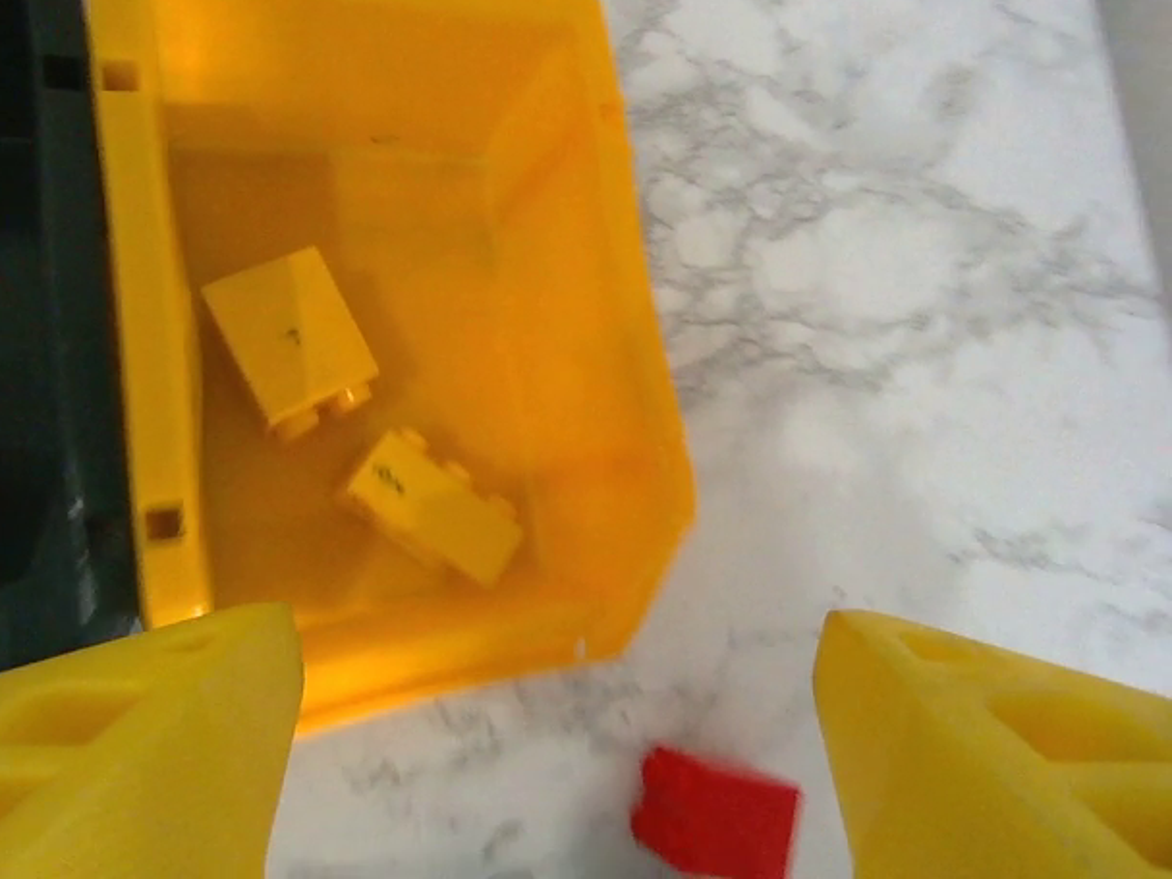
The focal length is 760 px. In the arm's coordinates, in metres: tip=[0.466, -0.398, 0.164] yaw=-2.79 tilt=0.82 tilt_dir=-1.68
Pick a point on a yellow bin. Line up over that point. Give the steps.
Yellow bin: pixel (618, 302)
Spot straight below the gripper: (352, 594)
Error right in the picture ≈ 0.047 m
Error up in the picture ≈ 0.074 m
Picture right, in the arm's axes = (cos(yaw), sin(yaw)) = (cos(-2.79), sin(-2.79)) = (-0.939, -0.344)
Picture up, in the arm's axes = (-sin(yaw), cos(yaw)) = (0.344, -0.939)
Move = error right × picture right + error up × picture up = 0.047 × (-0.939, -0.344) + 0.074 × (0.344, -0.939) = (-0.019, -0.086) m
Goal = tip + move = (0.466, -0.398) + (-0.019, -0.086) = (0.447, -0.484) m
Distance to move = √((-0.019)² + (-0.086)²) = 0.088 m
Lined up before moving (within 0.02 m)? 0.088 ≥ 0.02, so no
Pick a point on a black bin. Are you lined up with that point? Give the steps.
Black bin: pixel (14, 240)
Spot straight below the gripper: (352, 594)
Error right in the picture ≈ -0.097 m
Error up in the picture ≈ 0.093 m
Picture right, in the arm's axes = (cos(yaw), sin(yaw)) = (cos(-2.79), sin(-2.79)) = (-0.939, -0.344)
Picture up, in the arm's axes = (-sin(yaw), cos(yaw)) = (0.344, -0.939)
Move = error right × picture right + error up × picture up = -0.097 × (-0.939, -0.344) + 0.093 × (0.344, -0.939) = (0.123, -0.054) m
Goal = tip + move = (0.466, -0.398) + (0.123, -0.054) = (0.589, -0.452) m
Distance to move = √(0.123² + (-0.054)²) = 0.134 m
Lined up (within 0.02 m)? 0.134 ≥ 0.02, so no
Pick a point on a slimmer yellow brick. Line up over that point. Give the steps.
Slimmer yellow brick: pixel (433, 507)
Spot straight below the gripper: (352, 594)
Error right in the picture ≈ 0.014 m
Error up in the picture ≈ 0.025 m
Picture right, in the arm's axes = (cos(yaw), sin(yaw)) = (cos(-2.79), sin(-2.79)) = (-0.939, -0.344)
Picture up, in the arm's axes = (-sin(yaw), cos(yaw)) = (0.344, -0.939)
Move = error right × picture right + error up × picture up = 0.014 × (-0.939, -0.344) + 0.025 × (0.344, -0.939) = (-0.005, -0.028) m
Goal = tip + move = (0.466, -0.398) + (-0.005, -0.028) = (0.461, -0.426) m
Distance to move = √((-0.005)² + (-0.028)²) = 0.028 m
Lined up before moving (within 0.02 m)? 0.028 ≥ 0.02, so no
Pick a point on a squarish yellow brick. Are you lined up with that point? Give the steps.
Squarish yellow brick: pixel (288, 339)
Spot straight below the gripper: (352, 594)
Error right in the picture ≈ -0.027 m
Error up in the picture ≈ 0.066 m
Picture right, in the arm's axes = (cos(yaw), sin(yaw)) = (cos(-2.79), sin(-2.79)) = (-0.939, -0.344)
Picture up, in the arm's axes = (-sin(yaw), cos(yaw)) = (0.344, -0.939)
Move = error right × picture right + error up × picture up = -0.027 × (-0.939, -0.344) + 0.066 × (0.344, -0.939) = (0.048, -0.053) m
Goal = tip + move = (0.466, -0.398) + (0.048, -0.053) = (0.514, -0.451) m
Distance to move = √(0.048² + (-0.053)²) = 0.072 m
Lined up (within 0.02 m)? 0.072 ≥ 0.02, so no
